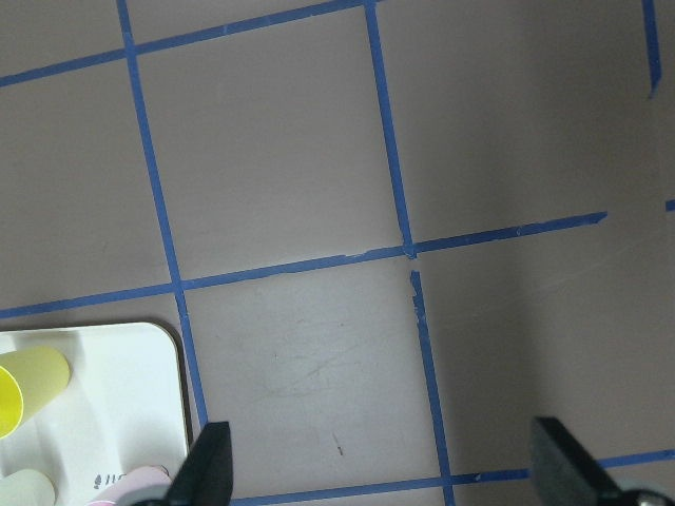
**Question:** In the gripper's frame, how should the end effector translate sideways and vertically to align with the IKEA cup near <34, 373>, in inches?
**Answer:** 12in left / 4in down

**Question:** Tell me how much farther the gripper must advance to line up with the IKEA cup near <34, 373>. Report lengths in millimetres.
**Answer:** 300mm

